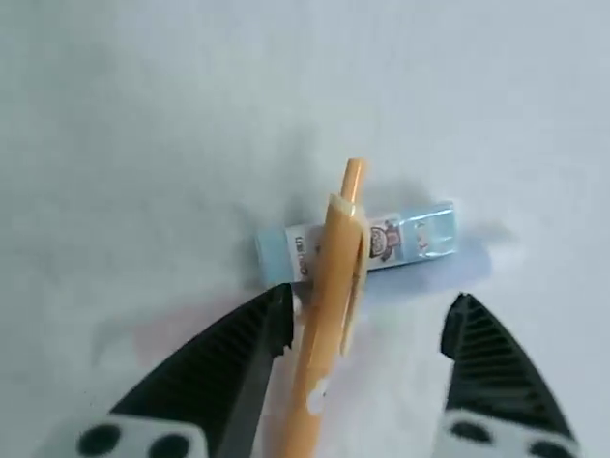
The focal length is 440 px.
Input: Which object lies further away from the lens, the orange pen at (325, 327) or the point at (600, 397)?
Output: the point at (600, 397)
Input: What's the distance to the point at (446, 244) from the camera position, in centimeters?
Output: about 14.8cm
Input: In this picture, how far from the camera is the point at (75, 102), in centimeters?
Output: about 13.6cm
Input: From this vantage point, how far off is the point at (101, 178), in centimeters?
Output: about 14.1cm
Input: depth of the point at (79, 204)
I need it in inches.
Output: about 5.6in
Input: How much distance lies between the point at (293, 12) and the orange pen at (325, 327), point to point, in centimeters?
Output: about 9.9cm
